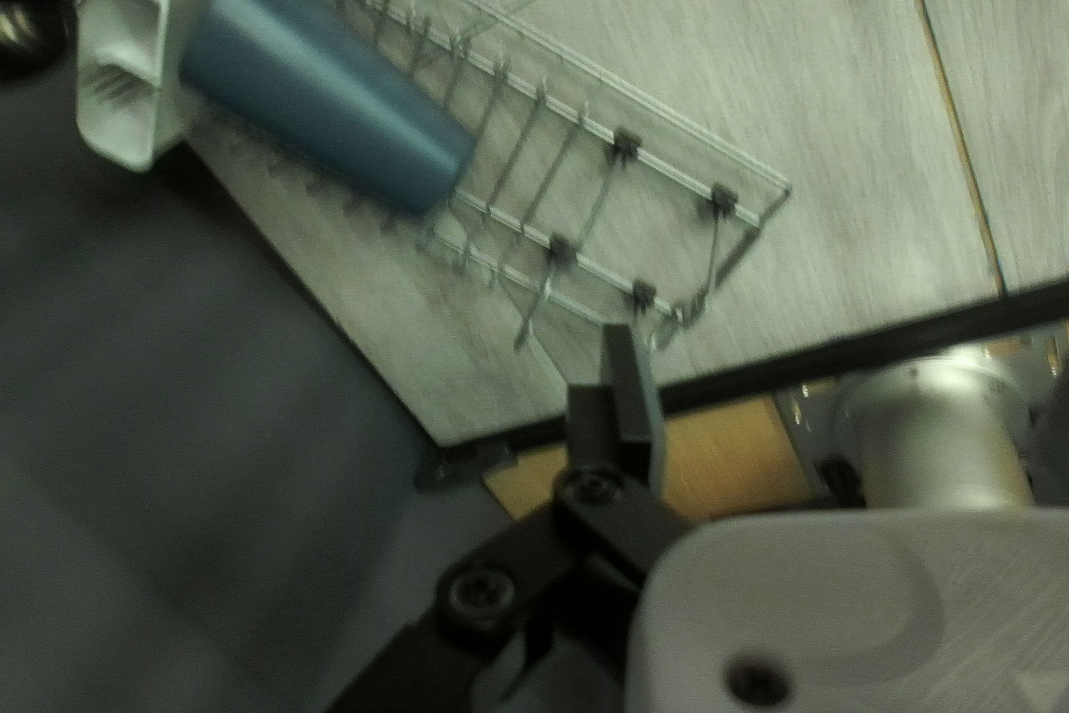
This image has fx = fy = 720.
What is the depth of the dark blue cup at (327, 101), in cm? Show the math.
Physical size ≈ 7.0 cm
Edges: (297, 151), (365, 41)
Size in the image = sqrt((365 - 297)^2 + (151 - 41)^2) = 129 px
Distance = focal length * physical size / size in the image = 720 * 7.0 / 129 = 39.1 cm
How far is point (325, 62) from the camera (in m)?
0.368
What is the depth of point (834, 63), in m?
0.395
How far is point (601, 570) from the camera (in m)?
0.100
